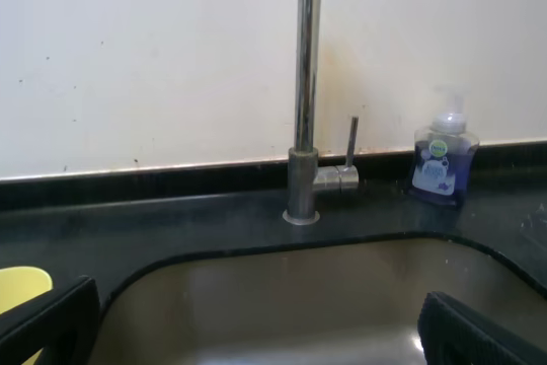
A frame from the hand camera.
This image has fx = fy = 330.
**Question:** If the soap bottle at (443, 157) were pushed straight toward the faucet at (306, 112), which way would it move from the camera's view, right or left?
A) right
B) left
**Answer:** B

**Question:** From the camera's view, to catch the soap bottle at (443, 157) before it topples sideways into the faucet at (306, 112), put the support on its right or left side?
A) left
B) right
**Answer:** A

